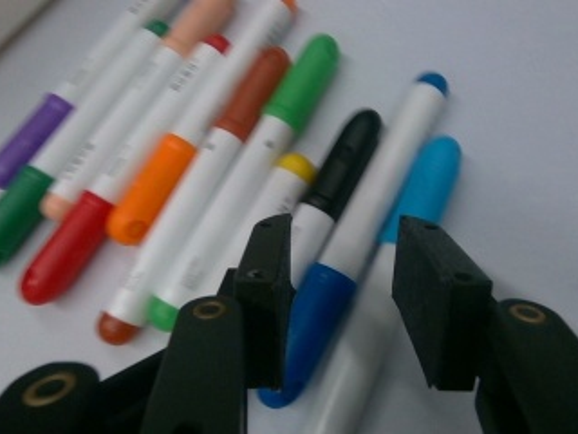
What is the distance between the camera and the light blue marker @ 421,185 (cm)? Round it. I'd estimate 14 cm.
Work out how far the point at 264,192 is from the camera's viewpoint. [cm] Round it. 15 cm or so.
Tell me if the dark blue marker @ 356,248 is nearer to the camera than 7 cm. No
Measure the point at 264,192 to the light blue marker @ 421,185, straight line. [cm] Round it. About 6 cm.
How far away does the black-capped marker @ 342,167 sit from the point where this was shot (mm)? That's 145 mm.
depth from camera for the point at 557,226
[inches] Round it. About 5 in.
